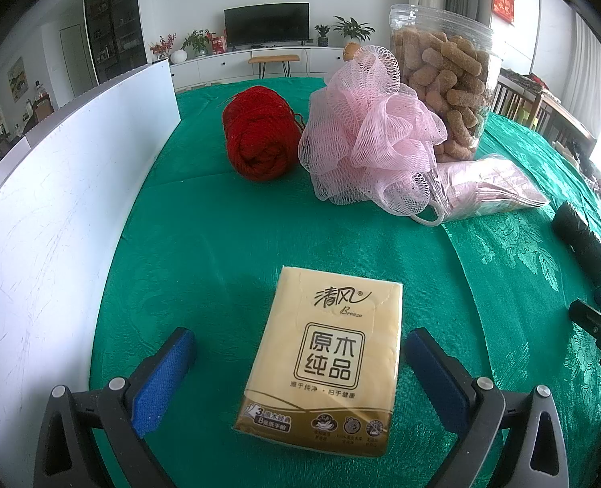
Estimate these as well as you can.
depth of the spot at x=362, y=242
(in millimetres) 147
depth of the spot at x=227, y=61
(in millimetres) 1985
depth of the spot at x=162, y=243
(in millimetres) 150
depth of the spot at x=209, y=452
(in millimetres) 73
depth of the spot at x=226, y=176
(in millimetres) 195
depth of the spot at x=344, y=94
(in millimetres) 122
